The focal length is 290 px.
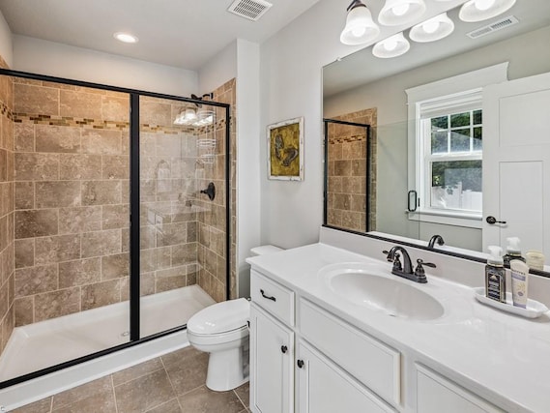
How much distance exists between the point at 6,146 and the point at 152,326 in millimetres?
1723

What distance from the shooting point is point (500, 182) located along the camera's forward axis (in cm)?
107

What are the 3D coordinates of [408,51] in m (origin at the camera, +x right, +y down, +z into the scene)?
(0.65, -0.75, 1.38)

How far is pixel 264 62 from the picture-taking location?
2355 millimetres

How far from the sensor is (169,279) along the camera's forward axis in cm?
273

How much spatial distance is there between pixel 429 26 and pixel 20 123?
292 cm

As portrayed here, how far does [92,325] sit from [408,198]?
2.76 m

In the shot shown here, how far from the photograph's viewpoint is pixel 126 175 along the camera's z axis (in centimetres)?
273

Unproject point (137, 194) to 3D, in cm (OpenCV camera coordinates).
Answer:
(-108, -9, 229)

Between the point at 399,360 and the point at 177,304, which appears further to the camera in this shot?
the point at 177,304

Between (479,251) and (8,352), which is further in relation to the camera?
(8,352)

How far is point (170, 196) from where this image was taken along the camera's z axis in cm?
261

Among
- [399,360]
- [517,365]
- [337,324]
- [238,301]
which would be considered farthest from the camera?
[238,301]

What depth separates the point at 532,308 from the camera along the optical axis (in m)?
0.91

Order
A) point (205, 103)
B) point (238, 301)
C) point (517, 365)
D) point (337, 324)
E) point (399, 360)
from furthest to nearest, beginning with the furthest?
point (205, 103) > point (238, 301) > point (337, 324) > point (399, 360) > point (517, 365)

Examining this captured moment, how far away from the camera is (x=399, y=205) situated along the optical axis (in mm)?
1458

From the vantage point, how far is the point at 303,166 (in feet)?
6.49

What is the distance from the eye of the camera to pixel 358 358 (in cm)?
91

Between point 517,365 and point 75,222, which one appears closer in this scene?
point 517,365

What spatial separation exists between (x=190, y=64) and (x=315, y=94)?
1.70 m

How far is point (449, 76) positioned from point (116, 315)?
3.08 metres

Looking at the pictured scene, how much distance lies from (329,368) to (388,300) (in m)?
0.43

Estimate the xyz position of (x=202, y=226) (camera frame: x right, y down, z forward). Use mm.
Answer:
(-701, 197, 2794)
